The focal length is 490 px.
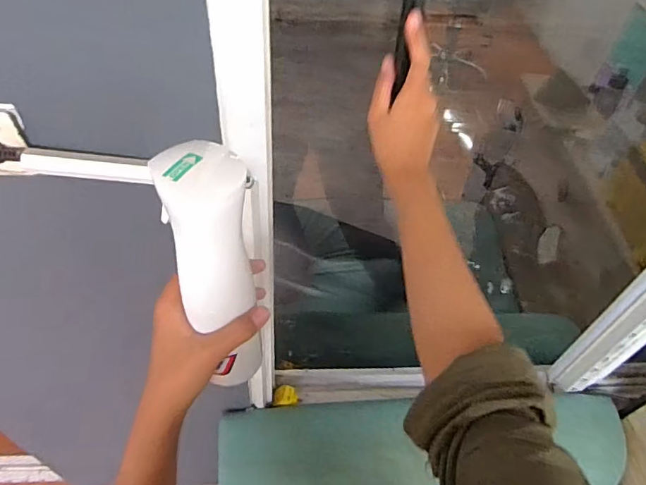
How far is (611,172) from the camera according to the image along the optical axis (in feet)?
4.475

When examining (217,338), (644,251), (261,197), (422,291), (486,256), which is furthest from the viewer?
(486,256)

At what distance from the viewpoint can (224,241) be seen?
0.310 meters

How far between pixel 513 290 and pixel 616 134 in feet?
2.124

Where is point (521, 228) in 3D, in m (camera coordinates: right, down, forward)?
(0.708, -0.052, 1.737)

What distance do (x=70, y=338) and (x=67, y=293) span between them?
189 mm

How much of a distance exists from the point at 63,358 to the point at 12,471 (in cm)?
40.7

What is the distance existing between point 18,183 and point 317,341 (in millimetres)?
1326

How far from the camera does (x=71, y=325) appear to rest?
6.265 feet

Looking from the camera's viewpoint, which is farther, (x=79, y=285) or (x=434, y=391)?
(x=79, y=285)

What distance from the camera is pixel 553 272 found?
5.279 feet

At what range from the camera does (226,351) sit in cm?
34.3

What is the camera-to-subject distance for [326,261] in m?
2.018

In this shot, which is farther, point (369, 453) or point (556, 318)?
point (556, 318)

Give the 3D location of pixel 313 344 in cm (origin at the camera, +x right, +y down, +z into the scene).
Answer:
(-4.4, 46.9, 224.0)

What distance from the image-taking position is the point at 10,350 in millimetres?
1772

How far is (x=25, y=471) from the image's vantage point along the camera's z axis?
1.660 metres

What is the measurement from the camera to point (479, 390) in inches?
13.60

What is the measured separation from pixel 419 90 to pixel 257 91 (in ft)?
0.534

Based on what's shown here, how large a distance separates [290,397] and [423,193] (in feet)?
2.651

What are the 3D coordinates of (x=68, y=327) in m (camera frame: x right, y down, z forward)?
(-0.997, 0.333, 1.909)

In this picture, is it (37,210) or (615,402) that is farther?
(37,210)

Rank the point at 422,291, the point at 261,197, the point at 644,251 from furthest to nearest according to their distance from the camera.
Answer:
the point at 644,251, the point at 261,197, the point at 422,291
